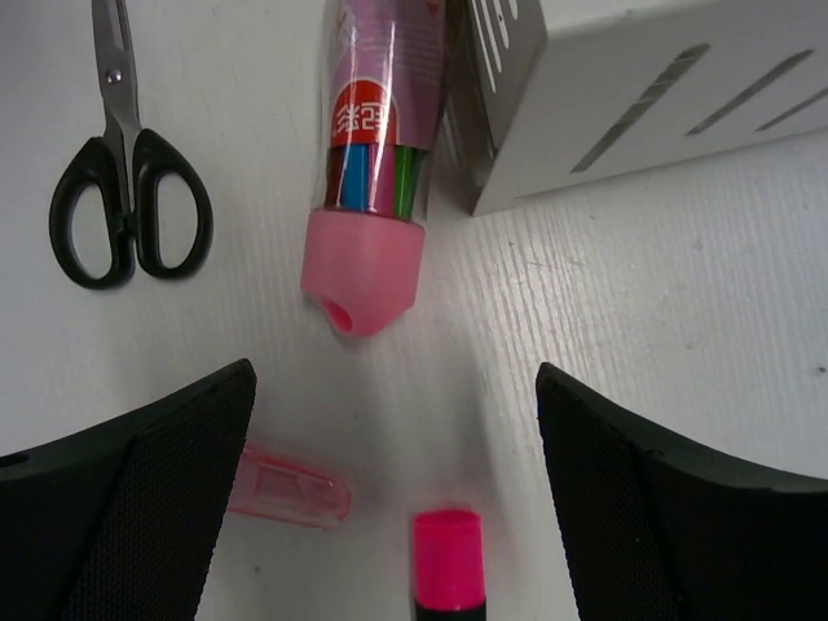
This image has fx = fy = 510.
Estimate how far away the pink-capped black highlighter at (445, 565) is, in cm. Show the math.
Physical size ≈ 2.8 cm
Opposite edges: (412, 566), (485, 564)
Size in pixels = √((485 - 412)² + (566 - 564)²) = 73 px
Depth = focal length × physical size / size in pixels = 510 × 2.8 / 73 = 19.6 cm
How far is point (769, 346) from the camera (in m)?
0.202
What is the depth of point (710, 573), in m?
0.063
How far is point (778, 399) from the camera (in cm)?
20.1
